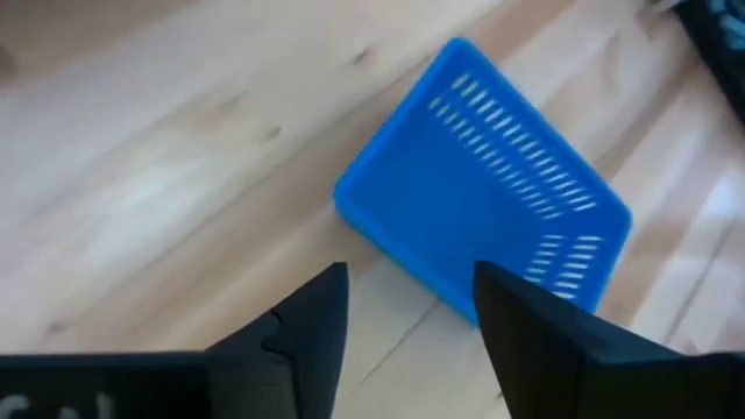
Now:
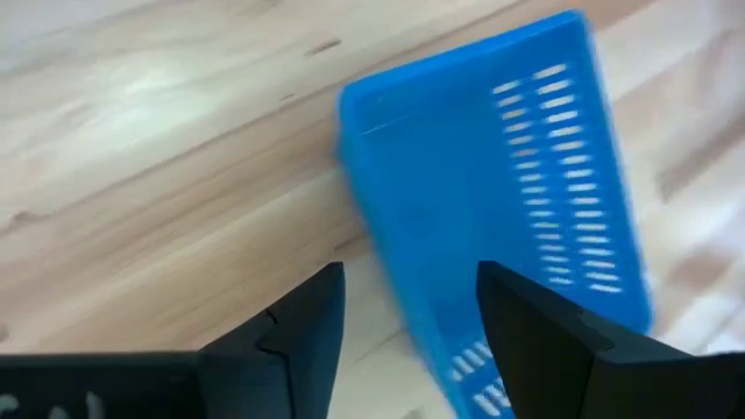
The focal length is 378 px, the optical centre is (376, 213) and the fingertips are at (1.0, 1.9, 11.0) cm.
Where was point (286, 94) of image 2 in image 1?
[251, 177]
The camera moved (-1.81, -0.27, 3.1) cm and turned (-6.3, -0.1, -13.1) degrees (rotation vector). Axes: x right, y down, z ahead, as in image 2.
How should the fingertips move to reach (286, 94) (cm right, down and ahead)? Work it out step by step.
In image 1: (251, 177)
Lens distortion: small
Without the rotation = (251, 177) rotated by (6.3, 0.1, 13.1) degrees = (266, 107)
Disparity in x = 266 - 286 = -20 px
Pixels from centre = 266 - 376 = -110 px
Depth = (focal length × move right - pixels from centre × move ahead) / disparity = (378 × (-1.81) - (-110) × 3.1) / (-20) = (-684.18 - (-341)) / (-20) = -343.18 / (-20) = 17.2 cm
Right of the camera = (x - centre x) × depth / focal length = (286 - 376) × 17.2 / 378 = -4.1 cm
Down from the camera = (y - centre y) × depth / focal length = (94 - 213) × 17.2 / 378 = -5.4 cm
From the fingertips = (right, down, depth) - fingertips = (-4.1, -5.4, 17.2) - (1.0, 1.9, 11.0) = (-5.1, -7.3, 6.2) cm
Between the fingers? no
